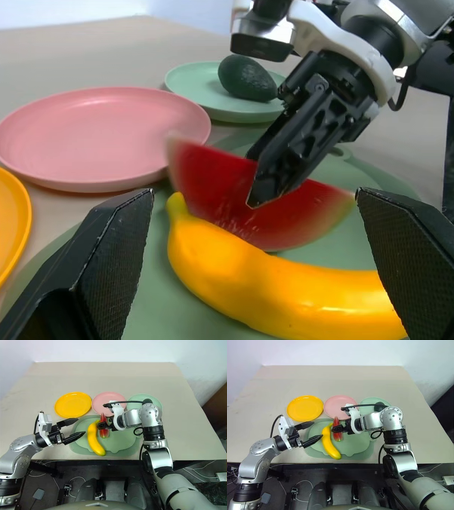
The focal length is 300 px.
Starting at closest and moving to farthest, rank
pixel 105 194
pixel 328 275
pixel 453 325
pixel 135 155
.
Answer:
pixel 453 325 → pixel 328 275 → pixel 105 194 → pixel 135 155

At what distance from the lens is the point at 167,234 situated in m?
0.21

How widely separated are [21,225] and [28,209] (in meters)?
0.01

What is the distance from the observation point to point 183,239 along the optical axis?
173mm

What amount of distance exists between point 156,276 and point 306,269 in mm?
89

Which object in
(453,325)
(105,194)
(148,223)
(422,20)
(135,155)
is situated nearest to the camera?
(453,325)

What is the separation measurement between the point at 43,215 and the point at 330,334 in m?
0.20

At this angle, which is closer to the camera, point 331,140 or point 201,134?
point 331,140

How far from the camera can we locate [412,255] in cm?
7.1

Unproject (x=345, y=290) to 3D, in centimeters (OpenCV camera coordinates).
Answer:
(6.2, 6.3, 15.3)

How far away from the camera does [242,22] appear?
0.613 feet

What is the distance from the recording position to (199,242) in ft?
0.56

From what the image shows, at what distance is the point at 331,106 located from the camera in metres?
0.17

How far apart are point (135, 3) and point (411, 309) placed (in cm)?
98.0

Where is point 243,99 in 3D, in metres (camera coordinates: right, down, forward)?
(0.024, -0.101, 0.423)

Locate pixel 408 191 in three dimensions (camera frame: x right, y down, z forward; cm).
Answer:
(17.6, 2.1, 28.4)

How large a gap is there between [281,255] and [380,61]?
13.8 centimetres

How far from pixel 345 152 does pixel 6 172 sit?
0.32 meters

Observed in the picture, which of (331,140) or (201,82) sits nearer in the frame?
(331,140)

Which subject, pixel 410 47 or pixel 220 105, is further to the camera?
pixel 220 105

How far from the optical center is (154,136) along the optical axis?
31.9cm

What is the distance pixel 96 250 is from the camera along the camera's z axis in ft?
0.21

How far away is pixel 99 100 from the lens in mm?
363
